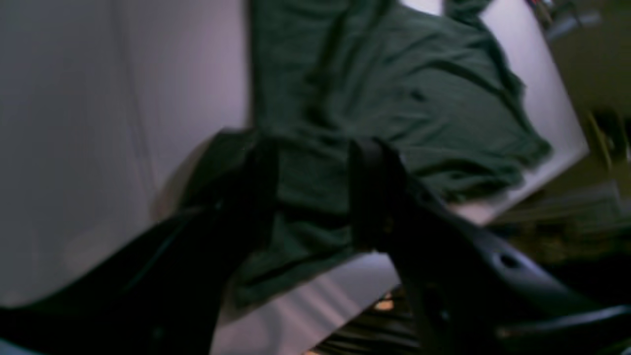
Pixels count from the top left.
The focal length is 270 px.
farther from camera (the spot at pixel (325, 151) vs the spot at pixel (574, 244)) = The spot at pixel (574, 244).
